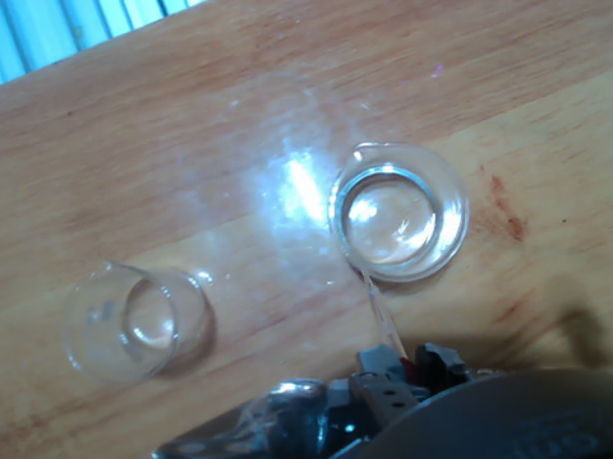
| straight-line distance point column 165, row 180 to the thin dropper @ column 381, row 310 (mm) | 190 |
| estimated depth of point column 210, row 318 (mm) | 433 |
| point column 10, row 117 camera distance (mm) | 448 |
| estimated depth of the thin dropper @ column 381, row 310 (mm) | 426 |
| distance camera to point column 13, row 58 (mm) | 452 |
| dist point column 81, row 147 to point column 431, row 334 (mm) | 299 |
| estimated depth of point column 81, row 147 (mm) | 444 |
